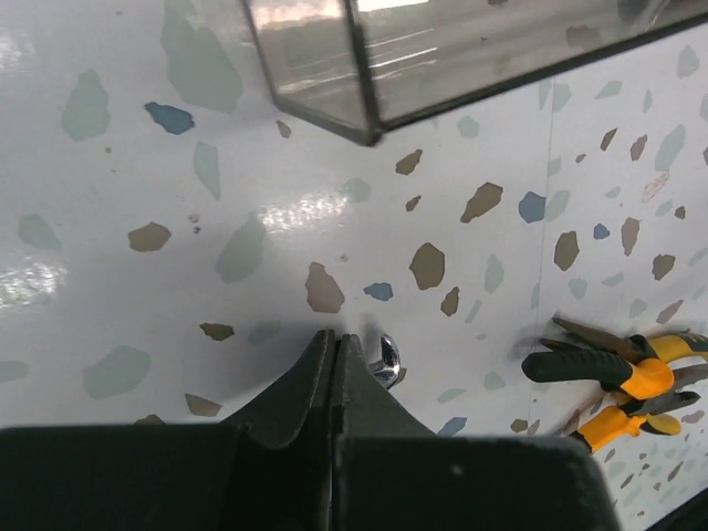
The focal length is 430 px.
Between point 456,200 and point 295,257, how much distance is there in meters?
0.060

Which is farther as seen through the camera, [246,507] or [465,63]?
[465,63]

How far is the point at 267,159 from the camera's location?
12.0 centimetres

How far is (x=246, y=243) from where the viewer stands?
127mm

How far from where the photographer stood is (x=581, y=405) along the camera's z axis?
0.244 m

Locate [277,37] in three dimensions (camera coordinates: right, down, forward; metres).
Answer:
(-0.021, -0.059, 0.109)

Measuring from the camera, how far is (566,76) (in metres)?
0.152

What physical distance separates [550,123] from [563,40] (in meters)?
0.027

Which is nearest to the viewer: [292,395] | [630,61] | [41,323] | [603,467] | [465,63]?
[292,395]

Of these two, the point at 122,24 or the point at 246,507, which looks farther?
the point at 122,24

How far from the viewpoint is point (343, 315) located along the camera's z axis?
0.151 m

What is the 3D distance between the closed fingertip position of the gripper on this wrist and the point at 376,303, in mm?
20

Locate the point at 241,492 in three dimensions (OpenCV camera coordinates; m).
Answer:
(-0.011, 0.020, 0.039)

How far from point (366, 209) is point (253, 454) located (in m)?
0.106

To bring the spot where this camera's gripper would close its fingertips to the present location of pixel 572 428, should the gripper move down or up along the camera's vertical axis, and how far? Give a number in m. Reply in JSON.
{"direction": "down", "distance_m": 0.069}

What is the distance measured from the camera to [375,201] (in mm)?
139

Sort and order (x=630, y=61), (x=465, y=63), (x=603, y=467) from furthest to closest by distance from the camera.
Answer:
1. (x=603, y=467)
2. (x=630, y=61)
3. (x=465, y=63)

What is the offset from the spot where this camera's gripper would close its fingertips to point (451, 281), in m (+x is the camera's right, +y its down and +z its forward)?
(0.043, -0.020, 0.018)

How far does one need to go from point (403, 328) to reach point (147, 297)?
0.293ft

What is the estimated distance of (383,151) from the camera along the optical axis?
0.134m

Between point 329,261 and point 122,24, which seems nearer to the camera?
point 122,24

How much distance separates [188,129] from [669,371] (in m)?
0.243

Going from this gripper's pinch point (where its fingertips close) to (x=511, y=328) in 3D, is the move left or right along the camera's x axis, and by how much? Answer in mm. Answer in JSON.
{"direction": "right", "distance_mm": 75}

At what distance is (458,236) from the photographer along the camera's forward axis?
15.9 cm

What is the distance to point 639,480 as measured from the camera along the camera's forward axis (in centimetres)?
32.3

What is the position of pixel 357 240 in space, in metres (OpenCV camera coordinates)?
(-0.001, -0.009, 0.142)

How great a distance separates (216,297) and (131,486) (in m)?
0.103
